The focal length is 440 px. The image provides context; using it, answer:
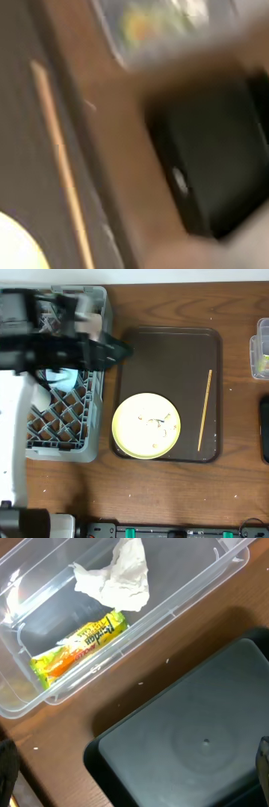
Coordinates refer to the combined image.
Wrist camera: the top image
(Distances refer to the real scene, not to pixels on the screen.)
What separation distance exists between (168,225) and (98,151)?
0.131 metres

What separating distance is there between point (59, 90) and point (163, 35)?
206 mm

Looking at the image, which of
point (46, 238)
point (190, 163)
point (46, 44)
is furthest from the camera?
point (190, 163)

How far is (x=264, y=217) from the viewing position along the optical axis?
2.208ft

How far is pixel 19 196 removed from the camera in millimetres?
404

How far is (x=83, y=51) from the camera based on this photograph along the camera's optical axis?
50.3 cm

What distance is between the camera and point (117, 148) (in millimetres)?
504

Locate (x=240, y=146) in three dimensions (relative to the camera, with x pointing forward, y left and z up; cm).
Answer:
(67.3, -15.9, -1.8)

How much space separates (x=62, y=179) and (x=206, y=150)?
246mm

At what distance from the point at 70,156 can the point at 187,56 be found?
0.883 feet

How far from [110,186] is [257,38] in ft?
1.493

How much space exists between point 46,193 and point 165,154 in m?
0.170

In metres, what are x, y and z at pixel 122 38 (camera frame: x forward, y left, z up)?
(0.547, 0.016, 0.122)

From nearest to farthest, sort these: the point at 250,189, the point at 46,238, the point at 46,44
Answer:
1. the point at 46,238
2. the point at 46,44
3. the point at 250,189

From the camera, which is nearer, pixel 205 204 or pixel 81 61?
pixel 81 61

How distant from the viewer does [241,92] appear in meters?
0.709

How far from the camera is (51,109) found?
1.481ft

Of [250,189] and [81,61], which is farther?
[250,189]

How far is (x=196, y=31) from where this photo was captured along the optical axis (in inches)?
26.00

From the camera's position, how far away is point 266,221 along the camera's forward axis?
0.677 meters

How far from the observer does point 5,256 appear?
1.233ft

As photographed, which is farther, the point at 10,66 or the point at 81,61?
the point at 81,61

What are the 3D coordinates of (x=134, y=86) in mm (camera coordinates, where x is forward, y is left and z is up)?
(546, 1, 60)
